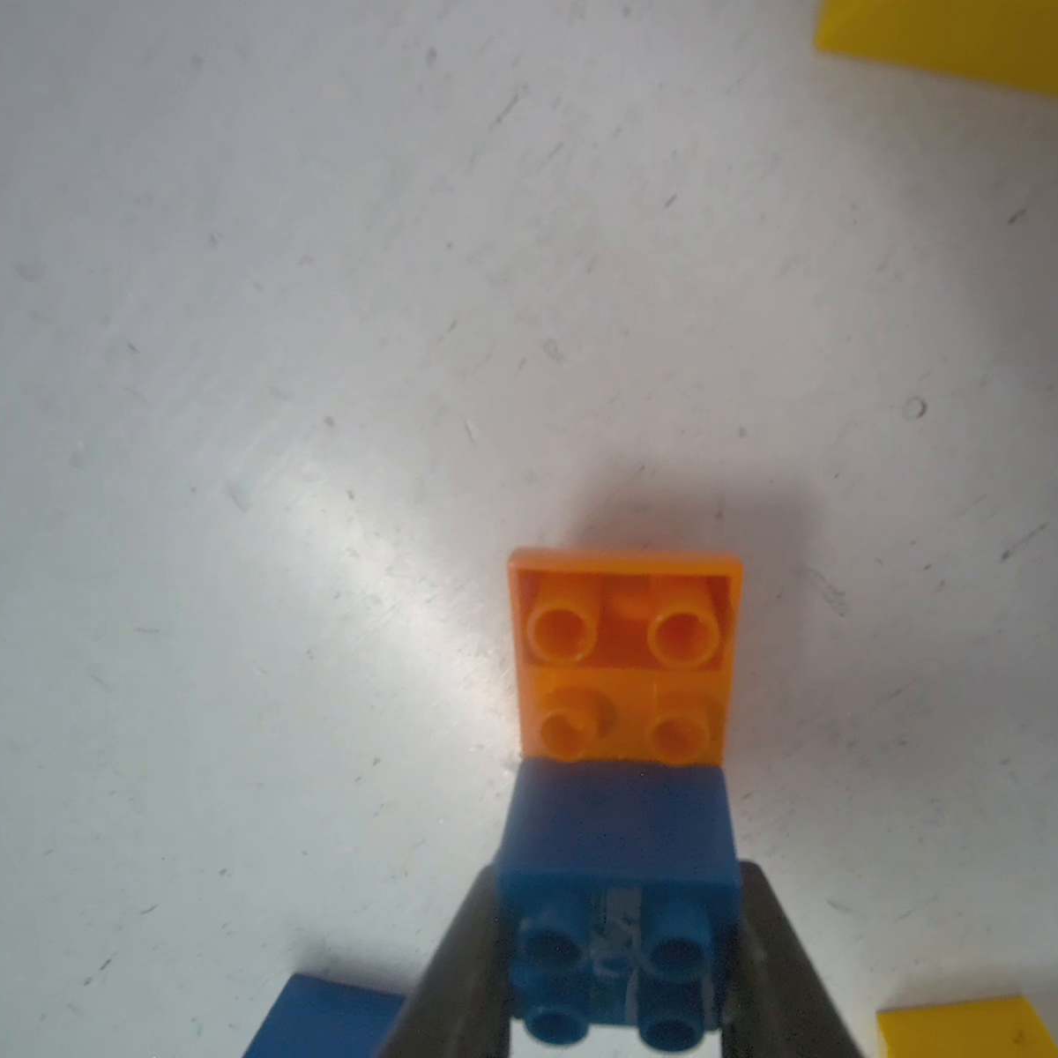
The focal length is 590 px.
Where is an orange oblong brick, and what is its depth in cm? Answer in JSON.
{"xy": [622, 619], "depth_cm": 8.6}
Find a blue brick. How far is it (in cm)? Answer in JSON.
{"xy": [615, 861], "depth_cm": 7.7}
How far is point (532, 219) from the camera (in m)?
0.091
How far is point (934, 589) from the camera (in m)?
0.102
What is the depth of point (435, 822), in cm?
11.8
